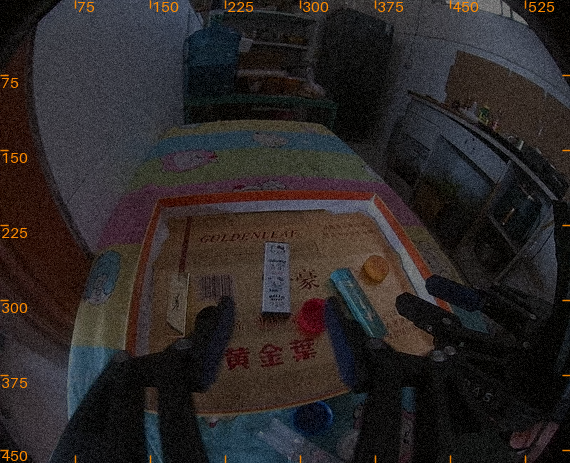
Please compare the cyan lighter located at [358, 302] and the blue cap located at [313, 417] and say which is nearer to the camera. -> The blue cap.
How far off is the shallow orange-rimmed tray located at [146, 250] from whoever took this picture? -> 7.5 in.
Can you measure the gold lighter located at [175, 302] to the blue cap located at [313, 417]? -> 5.7 in.
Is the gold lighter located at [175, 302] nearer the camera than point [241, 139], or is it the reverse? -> The gold lighter located at [175, 302].
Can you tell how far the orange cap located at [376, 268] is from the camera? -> 8.8 in.
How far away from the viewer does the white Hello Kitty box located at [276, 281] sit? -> 7.8 in.
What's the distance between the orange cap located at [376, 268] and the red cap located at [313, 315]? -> 3.6 in.
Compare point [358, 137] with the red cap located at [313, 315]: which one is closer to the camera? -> The red cap located at [313, 315].
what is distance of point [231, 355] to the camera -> 6.3 in.
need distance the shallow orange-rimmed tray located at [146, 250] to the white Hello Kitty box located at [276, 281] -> 5.3 in.
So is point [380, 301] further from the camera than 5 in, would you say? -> Yes.
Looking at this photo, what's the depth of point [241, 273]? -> 8.3 in.
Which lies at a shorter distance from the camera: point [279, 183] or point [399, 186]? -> Point [279, 183].
